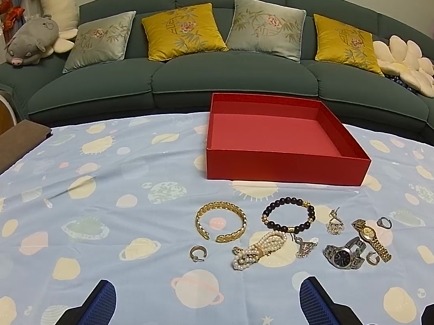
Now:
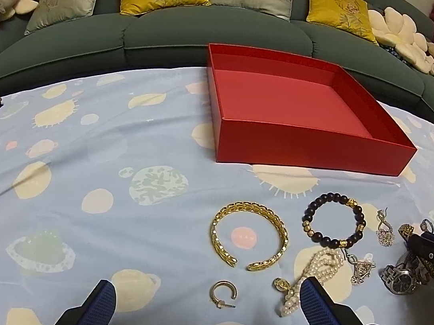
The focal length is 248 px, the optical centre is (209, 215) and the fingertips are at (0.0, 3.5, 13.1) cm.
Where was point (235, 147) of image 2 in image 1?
[219, 169]
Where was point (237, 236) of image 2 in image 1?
[213, 222]
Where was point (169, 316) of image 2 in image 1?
[162, 264]
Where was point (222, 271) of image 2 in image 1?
[199, 241]
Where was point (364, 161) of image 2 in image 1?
[325, 175]
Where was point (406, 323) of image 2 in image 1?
[343, 287]
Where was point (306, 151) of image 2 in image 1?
[274, 169]
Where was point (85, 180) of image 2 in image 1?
[119, 189]
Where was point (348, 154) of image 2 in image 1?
[310, 170]
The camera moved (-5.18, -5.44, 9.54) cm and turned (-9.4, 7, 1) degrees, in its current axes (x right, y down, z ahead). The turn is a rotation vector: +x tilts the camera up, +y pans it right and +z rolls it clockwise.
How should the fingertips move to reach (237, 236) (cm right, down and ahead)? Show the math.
In image 1: (213, 222)
Lens distortion: small
Corrected for the turn = (213, 222) rotated by (9.4, -7, -1) degrees = (182, 181)
Shift in x = 182 - 237 = -55 px
Pixels from centre = 182 - 209 = -27 px
Depth = (focal length · move right - pixels from centre · move ahead) / shift = (248 · (-5.18) - (-27) · 9.54) / (-55) = (-1284.64 - (-257.58)) / (-55) = -1027.06 / (-55) = 18.7 cm
Right of the camera = (x - centre x) · depth / focal length = (237 - 209) · 18.7 / 248 = 2.1 cm
Down from the camera = (y - centre y) · depth / focal length = (236 - 215) · 18.7 / 248 = 1.6 cm
Offset = (right, down, depth) - fingertips = (2.1, 1.6, 18.7) - (0.0, 3.5, 13.1) = (2.1, -1.9, 5.6) cm
Would the fingertips close on that exact spot? no
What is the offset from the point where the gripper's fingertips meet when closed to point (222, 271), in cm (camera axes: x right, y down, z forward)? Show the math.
In image 1: (199, 241)
Lens distortion: small
Corrected for the turn = (199, 241) rotated by (9.4, -7, -1) degrees = (168, 201)
Shift in y = 201 - 271 = -70 px
Pixels from centre = 201 - 215 = -14 px
Depth = (focal length · move down - pixels from centre · move ahead) / shift = (248 · (-5.44) - (-14) · 9.54) / (-70) = (-1349.12 - (-133.56)) / (-70) = -1215.56 / (-70) = 17.4 cm
Right of the camera = (x - centre x) · depth / focal length = (222 - 209) · 17.4 / 248 = 0.9 cm
Down from the camera = (y - centre y) · depth / focal length = (271 - 215) · 17.4 / 248 = 3.9 cm
Offset = (right, down, depth) - fingertips = (0.9, 3.9, 17.4) - (0.0, 3.5, 13.1) = (0.9, 0.4, 4.3) cm
Would the fingertips close on that exact spot? no
